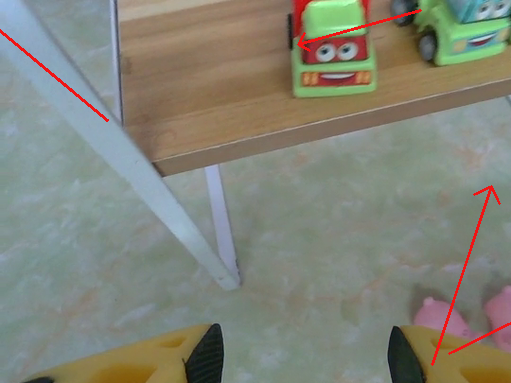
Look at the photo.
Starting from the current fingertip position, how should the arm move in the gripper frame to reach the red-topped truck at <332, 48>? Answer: 0.7 cm right, 5.8 cm up and 6.3 cm forward, gripper frame.
